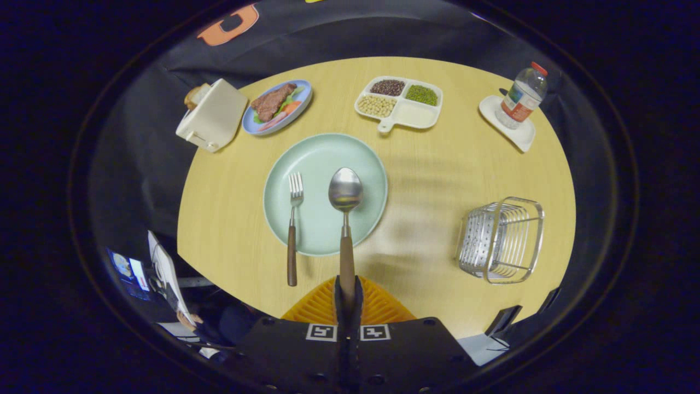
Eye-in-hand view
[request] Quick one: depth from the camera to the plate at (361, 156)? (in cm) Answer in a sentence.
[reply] The camera is separated from the plate at (361, 156) by 26.8 cm.
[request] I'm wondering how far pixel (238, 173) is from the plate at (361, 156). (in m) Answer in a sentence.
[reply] Between the plate at (361, 156) and pixel (238, 173), the distance is 0.288 m.
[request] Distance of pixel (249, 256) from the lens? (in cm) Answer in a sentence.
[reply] From where the picture was taken, pixel (249, 256) is about 28.1 cm away.
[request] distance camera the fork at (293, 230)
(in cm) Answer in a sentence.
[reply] The camera is separated from the fork at (293, 230) by 24.2 cm.
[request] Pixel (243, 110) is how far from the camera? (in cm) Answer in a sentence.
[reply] The distance between the lens and pixel (243, 110) is 38.6 cm.
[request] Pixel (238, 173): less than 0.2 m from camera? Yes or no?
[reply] no
